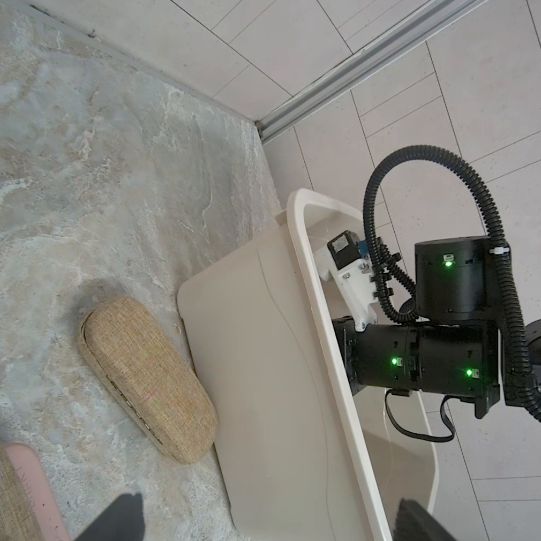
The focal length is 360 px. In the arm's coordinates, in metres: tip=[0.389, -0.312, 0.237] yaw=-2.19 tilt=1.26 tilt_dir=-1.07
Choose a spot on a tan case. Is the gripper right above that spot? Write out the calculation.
Tan case: pixel (129, 352)
Going straight down, the gripper lands at: (6, 521)
Gap right in the picture ≈ 0.059 m
Gap up in the picture ≈ 0.112 m
Picture right, in the arm's axes = (cos(yaw), sin(yaw)) = (cos(-2.19), sin(-2.19)) = (-0.580, -0.814)
Picture up, in the arm's axes = (-sin(yaw), cos(yaw)) = (0.814, -0.580)
Move = gap right · picture right + gap up · picture up = 0.059 · (-0.580, -0.814) + 0.112 · (0.814, -0.580) = (0.057, -0.113) m
Goal = tip + move = (0.389, -0.312) + (0.057, -0.113) = (0.446, -0.425) m
Distance to move = √(0.057² + (-0.113)²) = 0.127 m
Lined up (within 0.02 m)? 0.127 ≥ 0.02, so no
